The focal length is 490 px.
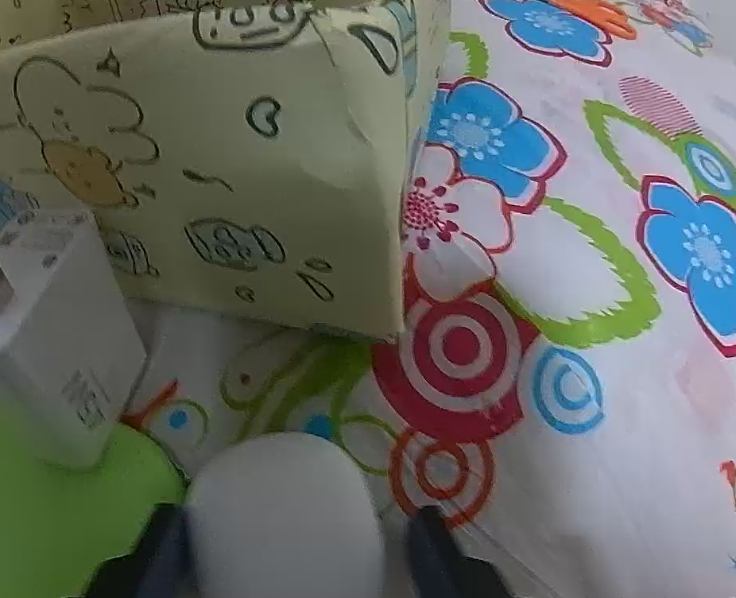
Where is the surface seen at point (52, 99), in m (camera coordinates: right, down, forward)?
(-0.054, -0.039, 0.070)

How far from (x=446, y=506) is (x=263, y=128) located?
0.339 ft

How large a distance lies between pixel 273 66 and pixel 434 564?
9.4 centimetres

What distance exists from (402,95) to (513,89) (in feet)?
0.556

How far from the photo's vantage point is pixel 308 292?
0.375ft

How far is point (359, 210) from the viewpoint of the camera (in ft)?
0.283

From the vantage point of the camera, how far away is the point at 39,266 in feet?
0.293

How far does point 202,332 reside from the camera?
0.145 metres

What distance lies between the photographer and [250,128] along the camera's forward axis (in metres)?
0.073

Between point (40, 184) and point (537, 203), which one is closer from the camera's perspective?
point (40, 184)

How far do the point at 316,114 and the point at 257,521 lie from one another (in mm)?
86

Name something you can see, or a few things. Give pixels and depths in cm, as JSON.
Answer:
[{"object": "white rounded case", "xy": [290, 541], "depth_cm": 9.9}, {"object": "yellow cartoon-print box", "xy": [175, 165], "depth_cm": 8.3}, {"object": "flowered cloth", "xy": [619, 405], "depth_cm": 13.8}]

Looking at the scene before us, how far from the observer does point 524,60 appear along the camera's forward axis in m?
0.228

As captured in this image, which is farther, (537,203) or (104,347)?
(537,203)

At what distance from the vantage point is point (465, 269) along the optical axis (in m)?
0.159

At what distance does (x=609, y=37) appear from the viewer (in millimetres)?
258

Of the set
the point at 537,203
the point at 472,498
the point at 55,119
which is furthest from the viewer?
the point at 537,203

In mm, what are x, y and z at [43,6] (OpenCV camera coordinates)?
(-148, -157, 172)
